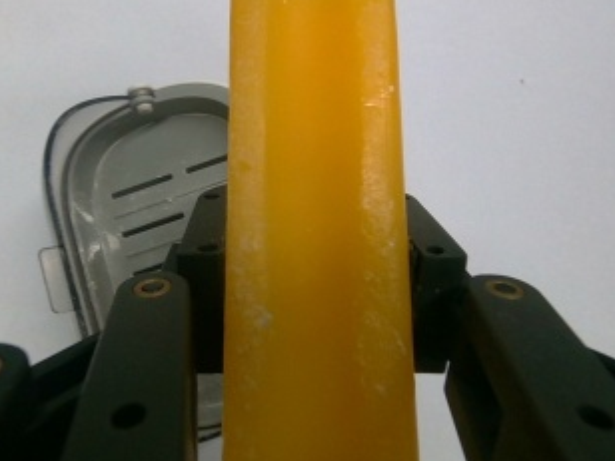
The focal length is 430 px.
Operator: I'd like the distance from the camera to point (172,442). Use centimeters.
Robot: Approximately 4.7 cm
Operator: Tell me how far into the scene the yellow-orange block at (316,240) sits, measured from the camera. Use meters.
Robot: Approximately 0.075 m
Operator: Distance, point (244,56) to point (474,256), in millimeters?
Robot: Approximately 194 mm
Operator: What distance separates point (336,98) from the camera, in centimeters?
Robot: Approximately 7.9 cm
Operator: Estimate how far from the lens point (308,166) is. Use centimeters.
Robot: Approximately 7.7 cm
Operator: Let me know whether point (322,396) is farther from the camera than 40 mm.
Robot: Yep
